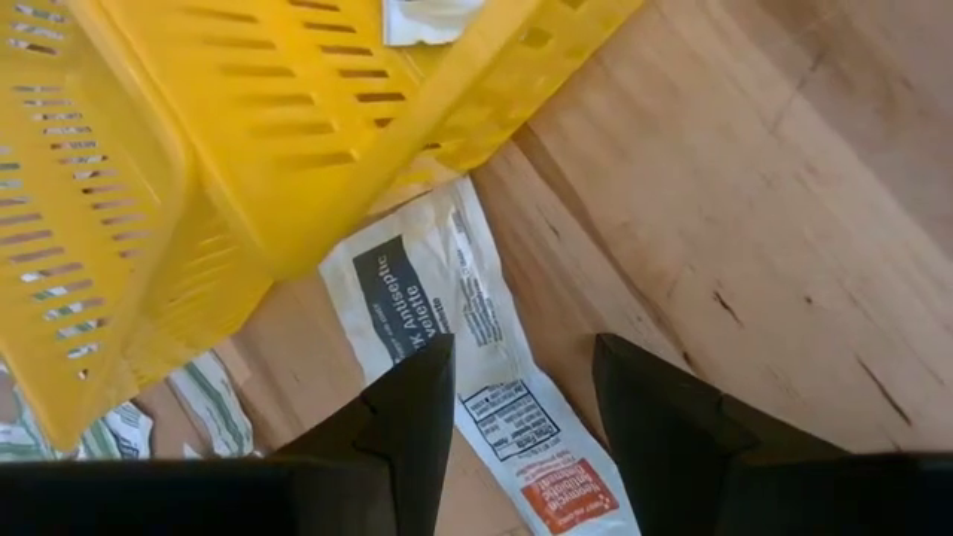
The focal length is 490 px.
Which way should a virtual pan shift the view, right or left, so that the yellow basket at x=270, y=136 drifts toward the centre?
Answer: left
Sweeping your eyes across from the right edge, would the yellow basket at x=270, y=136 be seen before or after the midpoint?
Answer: after
